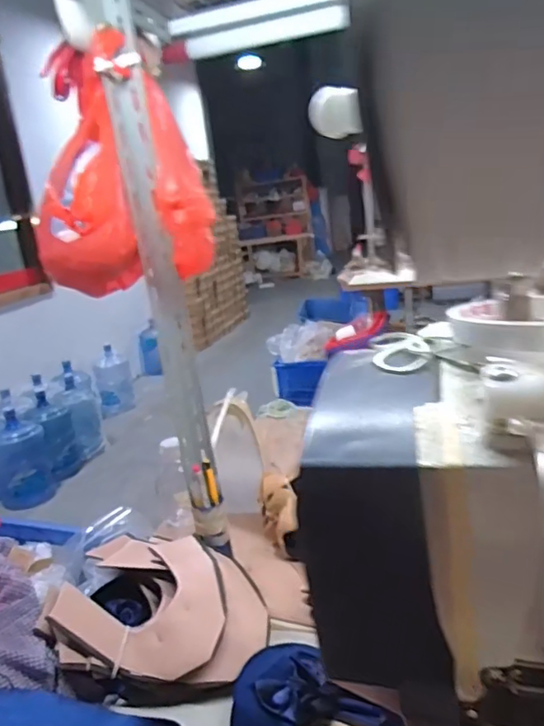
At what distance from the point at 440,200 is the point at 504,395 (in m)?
0.082

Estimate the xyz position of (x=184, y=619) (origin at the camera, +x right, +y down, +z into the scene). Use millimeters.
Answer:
(-99, 290, 631)

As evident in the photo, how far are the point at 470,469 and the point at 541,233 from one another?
0.289 ft

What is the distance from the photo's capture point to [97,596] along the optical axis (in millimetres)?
691

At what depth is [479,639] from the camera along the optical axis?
0.707 feet

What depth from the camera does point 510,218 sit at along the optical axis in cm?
13.6

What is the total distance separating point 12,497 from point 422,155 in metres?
2.662

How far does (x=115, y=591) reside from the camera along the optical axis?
71.2 centimetres

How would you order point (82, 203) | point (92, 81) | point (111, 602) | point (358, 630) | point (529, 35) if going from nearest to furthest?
1. point (529, 35)
2. point (358, 630)
3. point (82, 203)
4. point (92, 81)
5. point (111, 602)

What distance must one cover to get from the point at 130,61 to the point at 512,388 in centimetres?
60.1

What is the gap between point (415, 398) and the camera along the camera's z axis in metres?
0.224

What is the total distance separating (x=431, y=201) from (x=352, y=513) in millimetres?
163

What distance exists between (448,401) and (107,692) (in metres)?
0.596

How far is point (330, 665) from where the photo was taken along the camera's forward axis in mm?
248

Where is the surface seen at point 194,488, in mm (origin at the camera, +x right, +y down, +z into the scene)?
(-102, 166, 740)

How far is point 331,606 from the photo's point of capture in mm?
253

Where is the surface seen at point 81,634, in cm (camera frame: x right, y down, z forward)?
(-20.8, 29.5, 61.0)

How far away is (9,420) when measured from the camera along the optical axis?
2.454 metres

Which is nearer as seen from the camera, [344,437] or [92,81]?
[344,437]

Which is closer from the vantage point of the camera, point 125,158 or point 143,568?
point 125,158

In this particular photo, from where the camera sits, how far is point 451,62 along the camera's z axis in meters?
0.117

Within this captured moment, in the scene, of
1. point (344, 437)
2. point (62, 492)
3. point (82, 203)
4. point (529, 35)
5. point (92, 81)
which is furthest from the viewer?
point (62, 492)

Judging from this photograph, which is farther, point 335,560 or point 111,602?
point 111,602
